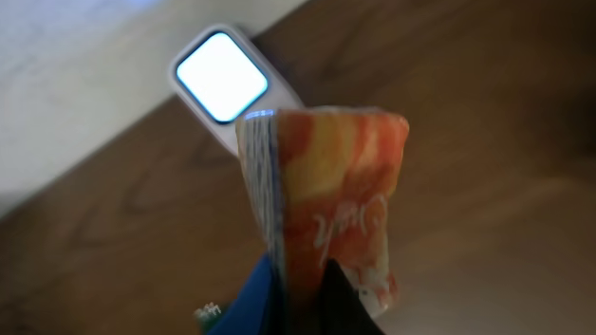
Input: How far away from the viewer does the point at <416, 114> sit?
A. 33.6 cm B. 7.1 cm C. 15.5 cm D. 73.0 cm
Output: A.
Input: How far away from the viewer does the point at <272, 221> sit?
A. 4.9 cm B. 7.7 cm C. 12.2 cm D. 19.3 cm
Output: B.
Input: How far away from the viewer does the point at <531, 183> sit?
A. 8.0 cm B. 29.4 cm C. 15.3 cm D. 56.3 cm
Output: B.
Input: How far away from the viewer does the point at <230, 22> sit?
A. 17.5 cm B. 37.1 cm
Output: B.
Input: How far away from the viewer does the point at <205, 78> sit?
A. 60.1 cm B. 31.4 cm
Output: B.
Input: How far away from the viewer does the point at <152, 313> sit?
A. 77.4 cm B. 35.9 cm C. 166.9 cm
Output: B.
